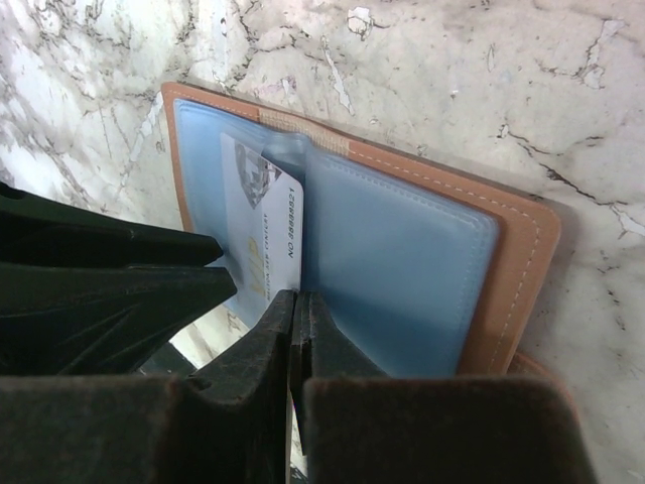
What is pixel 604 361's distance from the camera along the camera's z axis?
101mm

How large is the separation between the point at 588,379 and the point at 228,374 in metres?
0.087

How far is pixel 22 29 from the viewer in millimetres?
296

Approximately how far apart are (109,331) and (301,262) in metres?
0.076

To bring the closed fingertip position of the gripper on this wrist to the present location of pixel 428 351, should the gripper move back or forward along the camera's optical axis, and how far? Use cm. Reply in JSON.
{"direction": "back", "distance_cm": 2.5}

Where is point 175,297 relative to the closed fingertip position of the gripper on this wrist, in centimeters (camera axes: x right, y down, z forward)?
(-4.8, 0.2, 1.7)

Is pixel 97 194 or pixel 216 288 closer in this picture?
pixel 216 288

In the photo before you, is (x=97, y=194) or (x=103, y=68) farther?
(x=97, y=194)

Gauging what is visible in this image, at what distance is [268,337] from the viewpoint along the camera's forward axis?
9.8 cm

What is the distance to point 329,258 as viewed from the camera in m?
0.142

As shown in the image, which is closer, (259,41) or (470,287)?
(470,287)

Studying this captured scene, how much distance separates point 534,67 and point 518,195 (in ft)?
0.092

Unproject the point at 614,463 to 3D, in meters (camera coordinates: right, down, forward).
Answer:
(0.073, 0.055, 0.108)

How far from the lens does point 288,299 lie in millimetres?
130

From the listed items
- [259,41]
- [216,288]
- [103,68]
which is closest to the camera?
[259,41]

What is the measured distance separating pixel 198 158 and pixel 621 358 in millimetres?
157

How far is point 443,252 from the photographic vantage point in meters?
0.110

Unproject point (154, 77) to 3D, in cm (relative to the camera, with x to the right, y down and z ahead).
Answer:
(-7.6, -7.5, 19.7)

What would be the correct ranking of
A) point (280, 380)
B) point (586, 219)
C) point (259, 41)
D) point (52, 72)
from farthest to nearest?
point (52, 72) → point (259, 41) → point (586, 219) → point (280, 380)

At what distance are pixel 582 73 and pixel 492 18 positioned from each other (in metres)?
0.022

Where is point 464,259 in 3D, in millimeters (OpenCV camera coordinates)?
(35, 4, 107)

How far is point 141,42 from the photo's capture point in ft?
0.640

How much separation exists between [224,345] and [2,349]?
4.60 inches

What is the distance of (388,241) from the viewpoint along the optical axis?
12.2cm

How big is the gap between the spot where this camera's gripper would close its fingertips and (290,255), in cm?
1.5

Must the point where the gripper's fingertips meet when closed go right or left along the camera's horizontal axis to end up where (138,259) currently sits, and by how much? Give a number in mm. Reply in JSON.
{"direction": "left", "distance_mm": 66}

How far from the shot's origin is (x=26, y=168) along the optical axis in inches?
16.56
